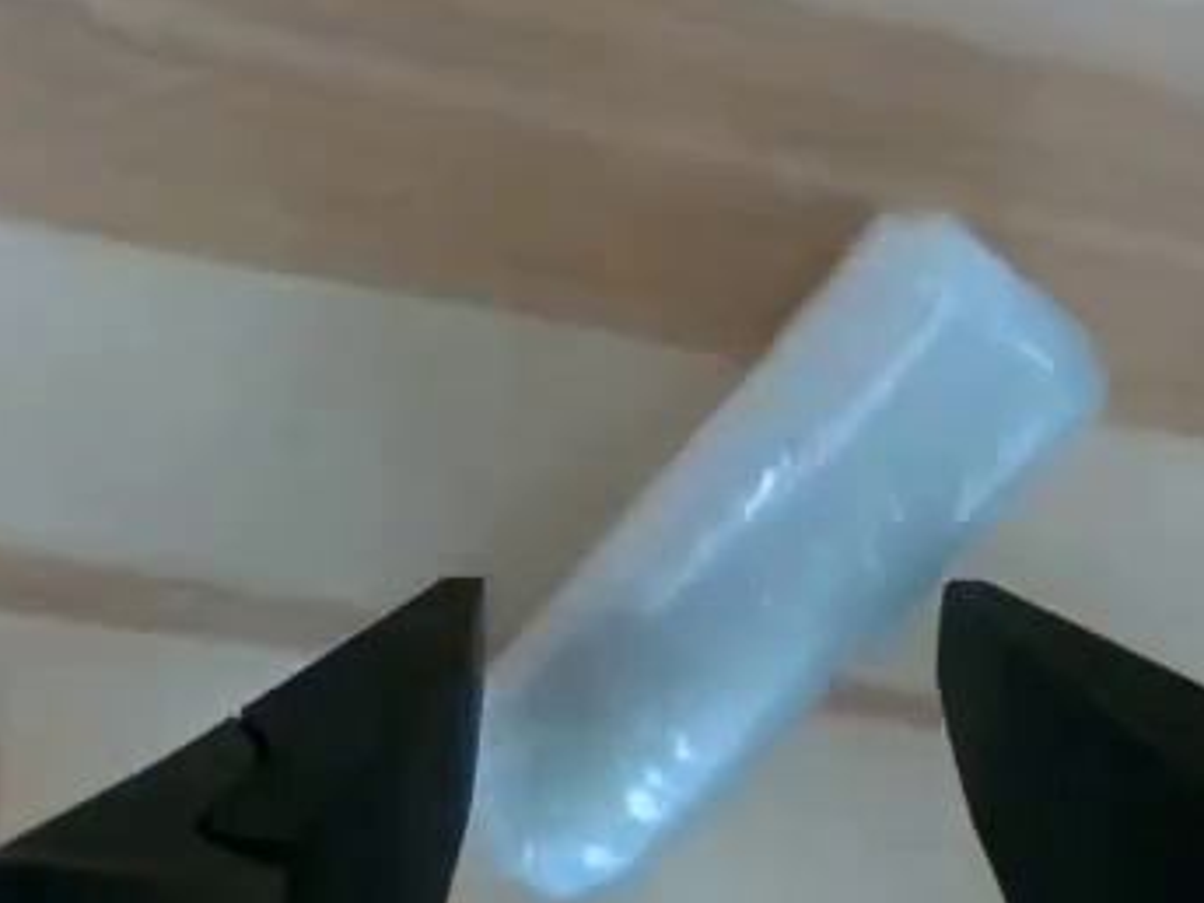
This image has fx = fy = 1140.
### i wonder if the small white gauze roll is wider than 10 millimeters
yes

### What is the true length of the small white gauze roll, not its size in pixels (millimetres)? Reply in plain English.
I'd put the small white gauze roll at 81 millimeters.

### How much distance separates the camera from the small white gauze roll (millimetres)? Reply in plain English.
Approximately 116 millimeters.

